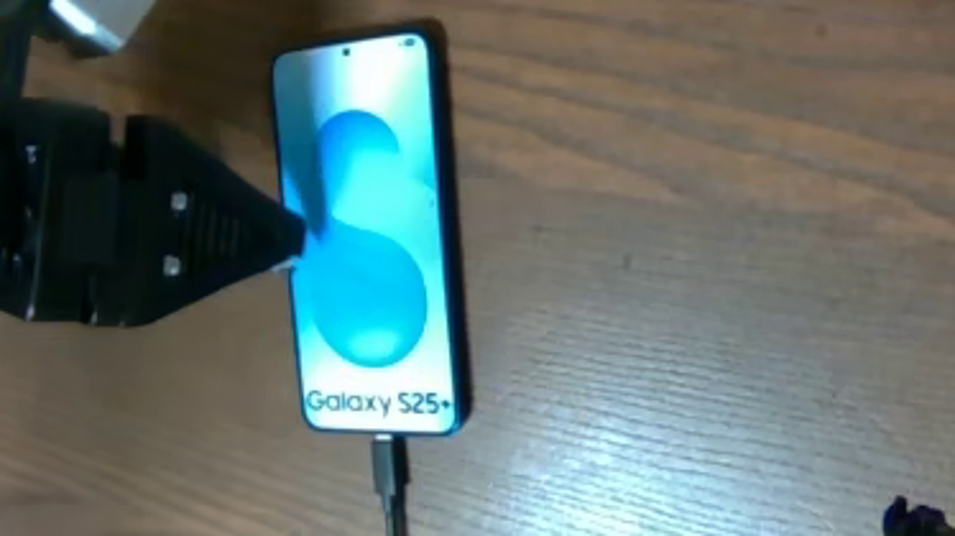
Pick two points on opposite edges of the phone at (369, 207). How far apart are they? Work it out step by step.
Physical size ~ 15.7 cm
Opposite edges: (356, 33), (386, 433)
Apparent size = sqrt((386 - 356)**2 + (433 - 33)**2) = 401 px
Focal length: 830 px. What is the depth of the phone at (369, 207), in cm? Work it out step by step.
Distance from the camera = focal length * physical size / apparent size = 830 * 15.7 / 401 = 32.5 cm
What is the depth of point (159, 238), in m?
0.262
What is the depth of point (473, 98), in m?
0.316
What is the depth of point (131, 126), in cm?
26.1
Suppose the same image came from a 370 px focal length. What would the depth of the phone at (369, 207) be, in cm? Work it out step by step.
Distance from the camera = focal length * physical size / apparent size = 370 * 15.7 / 401 = 14.5 cm
